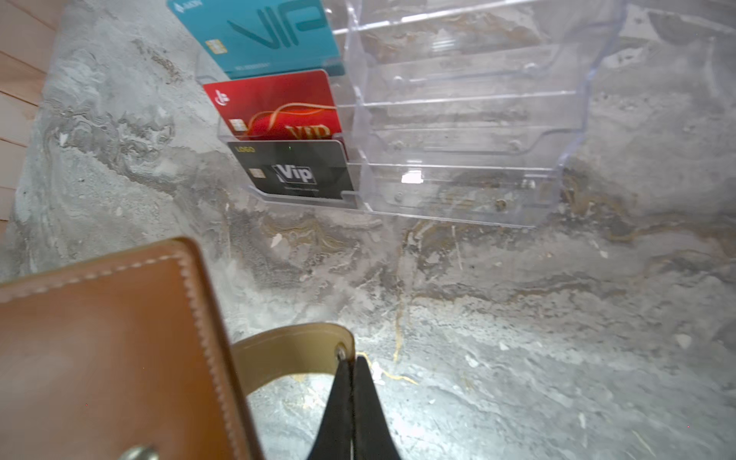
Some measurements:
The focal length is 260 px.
Input: Any idea how wide the red card at (272, 107) is?
(A) 5.5 cm (B) 1.8 cm (C) 2.6 cm (D) 3.8 cm
Output: D
Input: Checking: how far is the black card at (297, 168) from the red card at (272, 107)?
(A) 1.8 cm (B) 7.4 cm (C) 3.7 cm
Output: C
Input: Looking at this photo, what's the depth of the red card at (272, 107)?
(A) 15.4 cm (B) 30.0 cm
Output: A
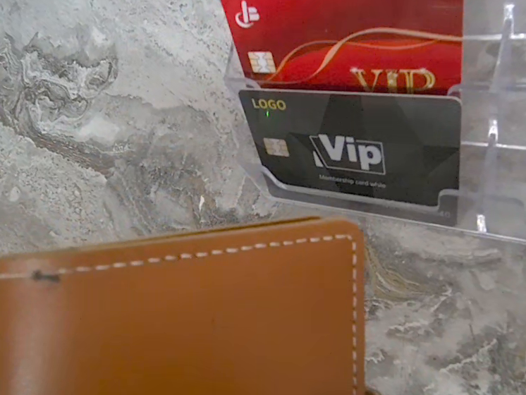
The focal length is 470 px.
Input: Checking: how far is the red card at (355, 35) from the wallet at (177, 353)?
(A) 25.1 cm (B) 51.9 cm (C) 12.1 cm (D) 5.8 cm
Output: C
Input: Looking at this photo, what's the depth of the red card at (355, 35)?
(A) 7.4 cm (B) 16.0 cm
Output: B
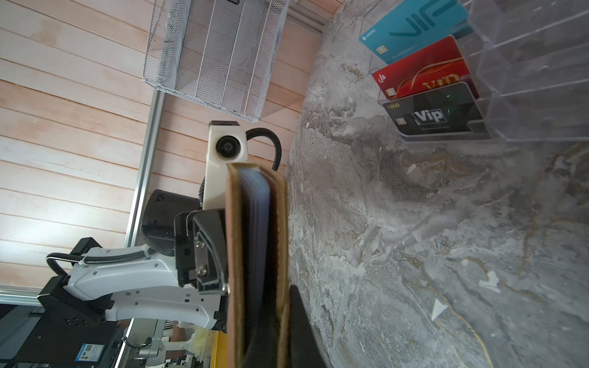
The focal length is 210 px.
Input: Checking: how far is the red credit card at (434, 67) from the black card at (436, 111)?
(A) 6.5 cm (B) 3.8 cm
Output: B
Input: Looking at this photo, what's the depth of the red credit card at (434, 67)?
(A) 17.2 cm (B) 34.8 cm
Output: A
